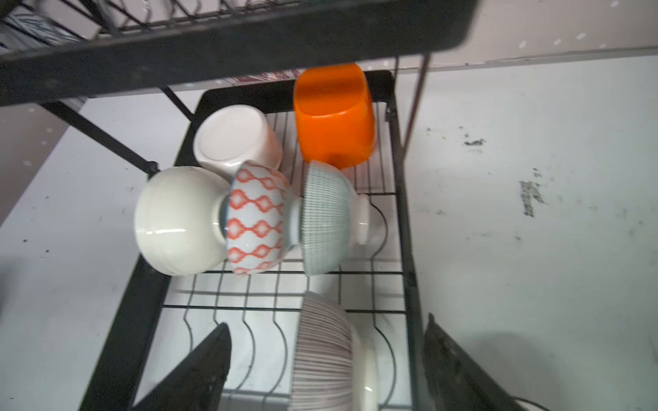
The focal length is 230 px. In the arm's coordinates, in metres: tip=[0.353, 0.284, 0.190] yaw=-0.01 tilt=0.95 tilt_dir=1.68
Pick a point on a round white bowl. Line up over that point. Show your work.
Round white bowl: at (178, 220)
Where the gripper would land: (344, 332)
Error right in the picture ≈ -0.149 m
Error up in the picture ≈ 0.087 m
Picture right, in the arm's axes = (cos(yaw), sin(yaw)) = (cos(-0.01), sin(-0.01)) = (1.000, -0.010)
Picture up, in the arm's axes = (-sin(yaw), cos(yaw)) = (0.010, 1.000)
Move = error right × picture right + error up × picture up = -0.149 × (1.000, -0.010) + 0.087 × (0.010, 1.000) = (-0.148, 0.088) m
Target = tip + move = (0.353, 0.284) + (-0.148, 0.088) = (0.205, 0.372) m
Length of the move = √((-0.148)² + 0.088²) = 0.172 m
Already lined up (within 0.02 m)? 0.172 ≥ 0.02, so no
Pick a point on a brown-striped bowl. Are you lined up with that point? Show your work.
Brown-striped bowl: at (326, 356)
Where the gripper would land: (344, 332)
Error right in the picture ≈ -0.011 m
Error up in the picture ≈ -0.013 m
Picture right, in the arm's axes = (cos(yaw), sin(yaw)) = (cos(-0.01), sin(-0.01)) = (1.000, -0.010)
Picture up, in the arm's axes = (-sin(yaw), cos(yaw)) = (0.010, 1.000)
Move = error right × picture right + error up × picture up = -0.011 × (1.000, -0.010) + (-0.013) × (0.010, 1.000) = (-0.011, -0.013) m
Target = tip + move = (0.353, 0.284) + (-0.011, -0.013) = (0.342, 0.271) m
Length of the move = √((-0.011)² + (-0.013)²) = 0.017 m
Lined up (within 0.02 m)? 0.017 < 0.02, so yes
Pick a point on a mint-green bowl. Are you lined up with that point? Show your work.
Mint-green bowl: at (326, 216)
Where the gripper would land: (344, 332)
Error right in the picture ≈ -0.010 m
Error up in the picture ≈ 0.080 m
Picture right, in the arm's axes = (cos(yaw), sin(yaw)) = (cos(-0.01), sin(-0.01)) = (1.000, -0.010)
Picture up, in the arm's axes = (-sin(yaw), cos(yaw)) = (0.010, 1.000)
Move = error right × picture right + error up × picture up = -0.010 × (1.000, -0.010) + 0.080 × (0.010, 1.000) = (-0.009, 0.080) m
Target = tip + move = (0.353, 0.284) + (-0.009, 0.080) = (0.344, 0.364) m
Length of the move = √((-0.009)² + 0.080²) = 0.081 m
Lined up (within 0.02 m)? 0.081 ≥ 0.02, so no
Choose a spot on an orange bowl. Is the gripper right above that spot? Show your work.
Orange bowl: at (334, 117)
Where the gripper would land: (344, 332)
Error right in the picture ≈ -0.002 m
Error up in the picture ≈ 0.192 m
Picture right, in the arm's axes = (cos(yaw), sin(yaw)) = (cos(-0.01), sin(-0.01)) = (1.000, -0.010)
Picture up, in the arm's axes = (-sin(yaw), cos(yaw)) = (0.010, 1.000)
Move = error right × picture right + error up × picture up = -0.002 × (1.000, -0.010) + 0.192 × (0.010, 1.000) = (0.000, 0.192) m
Target = tip + move = (0.353, 0.284) + (0.000, 0.192) = (0.353, 0.476) m
Length of the move = √(0.000² + 0.192²) = 0.192 m
Lined up (within 0.02 m)? 0.192 ≥ 0.02, so no
